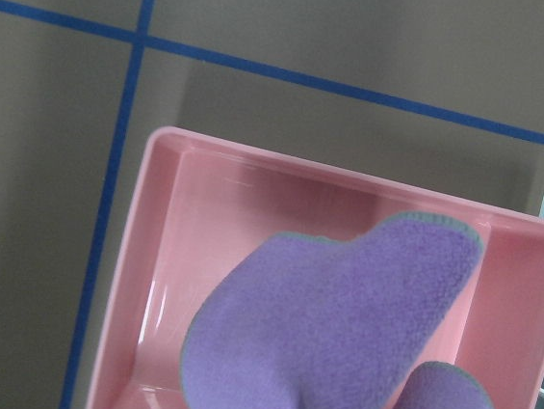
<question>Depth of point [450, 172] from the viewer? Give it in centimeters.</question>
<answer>around 42.0 cm</answer>
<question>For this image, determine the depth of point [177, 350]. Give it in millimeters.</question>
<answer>around 410 mm</answer>
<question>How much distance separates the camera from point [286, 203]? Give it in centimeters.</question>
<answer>around 40.6 cm</answer>
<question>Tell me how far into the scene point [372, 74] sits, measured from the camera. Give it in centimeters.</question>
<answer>around 40.6 cm</answer>
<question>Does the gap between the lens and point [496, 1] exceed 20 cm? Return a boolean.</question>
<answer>true</answer>
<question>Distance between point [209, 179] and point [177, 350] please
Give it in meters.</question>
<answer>around 0.159 m</answer>
